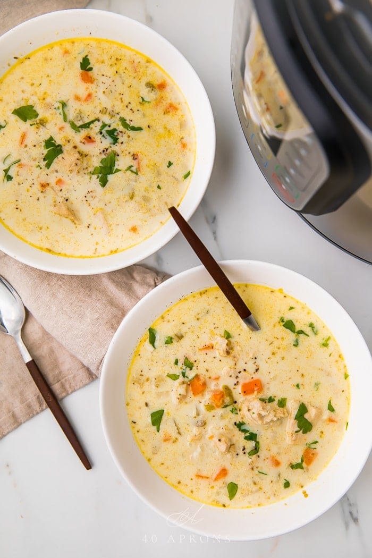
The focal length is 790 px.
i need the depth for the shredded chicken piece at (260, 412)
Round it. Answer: 58 centimeters
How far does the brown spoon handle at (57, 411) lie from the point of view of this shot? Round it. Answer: 61 centimeters
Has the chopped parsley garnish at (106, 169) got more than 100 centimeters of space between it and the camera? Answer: No
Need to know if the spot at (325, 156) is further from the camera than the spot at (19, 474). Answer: No
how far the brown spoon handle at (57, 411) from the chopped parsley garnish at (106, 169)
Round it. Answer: 19 centimeters
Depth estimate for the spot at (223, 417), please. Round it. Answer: 59 centimeters
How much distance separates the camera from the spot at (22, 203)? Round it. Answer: 61 centimeters
